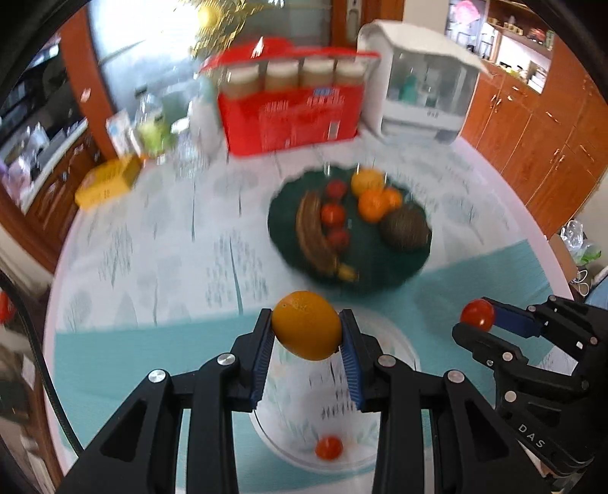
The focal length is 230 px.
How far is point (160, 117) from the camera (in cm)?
38.2
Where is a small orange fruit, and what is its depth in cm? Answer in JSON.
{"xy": [372, 201], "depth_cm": 31.2}
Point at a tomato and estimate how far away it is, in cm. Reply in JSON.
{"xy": [330, 448], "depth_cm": 17.3}
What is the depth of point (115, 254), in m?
0.318
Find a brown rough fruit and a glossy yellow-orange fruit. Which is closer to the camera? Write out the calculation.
Brown rough fruit: pixel (404, 228), depth ~ 27.5 cm
Glossy yellow-orange fruit: pixel (307, 326), depth ~ 10.0 cm
Depths: 10.0 < 27.5
Answer: glossy yellow-orange fruit
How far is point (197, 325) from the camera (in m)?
0.262
